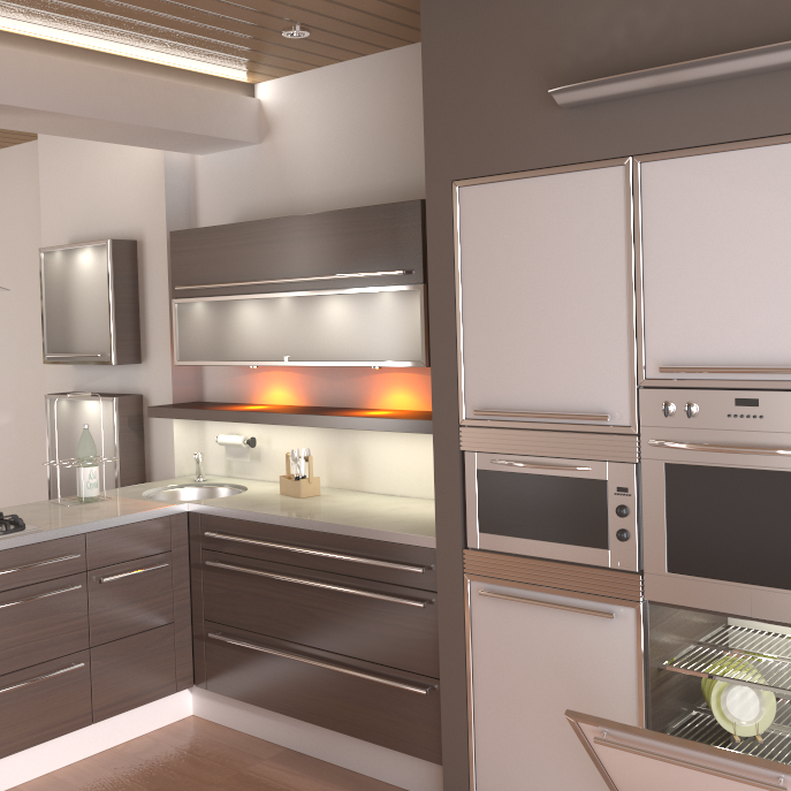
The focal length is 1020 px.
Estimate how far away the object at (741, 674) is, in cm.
293.0
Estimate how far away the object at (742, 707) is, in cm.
285.8
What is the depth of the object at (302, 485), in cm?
425.9
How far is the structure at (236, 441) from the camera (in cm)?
468.7
